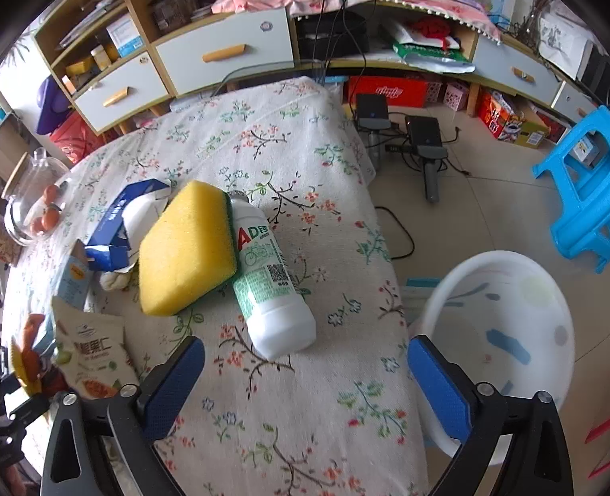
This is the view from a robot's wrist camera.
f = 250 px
Taking depth into account, the point at (x=252, y=431) and the point at (x=114, y=167) are 366 millimetres apart.
Taking depth into account, the point at (x=213, y=298) and the point at (x=230, y=274) are 57 millimetres apart.
Taking depth into account, the point at (x=370, y=434) and the point at (x=385, y=304) are 87 millimetres apart.
Ranking the point at (x=114, y=167) and the point at (x=385, y=304) by depth, the farther comes out as the point at (x=114, y=167).
The estimated depth of the point at (x=234, y=280) from the camera is 137 millimetres.
The camera sees the point at (x=370, y=434) at a depth of 115 millimetres.
Out of the point at (x=252, y=431) and the point at (x=213, y=298), the one further from the camera is the point at (x=213, y=298).
The picture puts the point at (x=230, y=274) at a depth of 124 millimetres.
